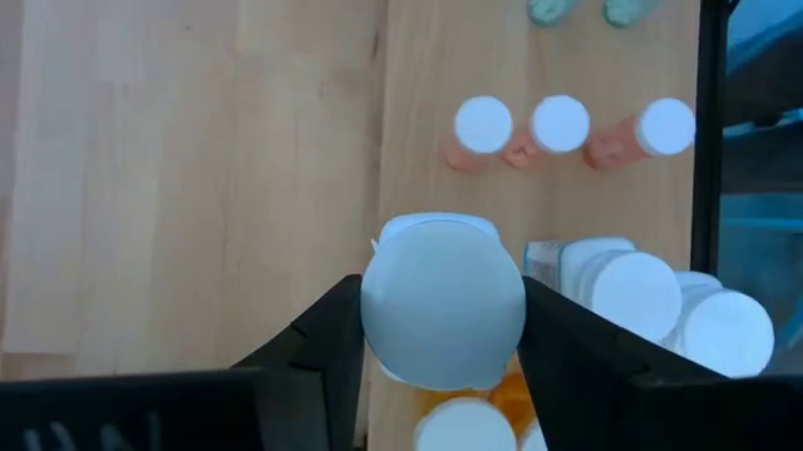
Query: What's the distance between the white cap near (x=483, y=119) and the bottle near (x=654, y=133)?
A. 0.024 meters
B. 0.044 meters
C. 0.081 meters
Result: C
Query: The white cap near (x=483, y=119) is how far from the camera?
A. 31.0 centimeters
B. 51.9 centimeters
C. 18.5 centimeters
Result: C
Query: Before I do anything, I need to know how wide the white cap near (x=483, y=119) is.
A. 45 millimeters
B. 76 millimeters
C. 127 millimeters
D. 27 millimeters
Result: D
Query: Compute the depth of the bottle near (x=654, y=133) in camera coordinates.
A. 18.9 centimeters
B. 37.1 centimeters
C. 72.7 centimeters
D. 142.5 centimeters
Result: A
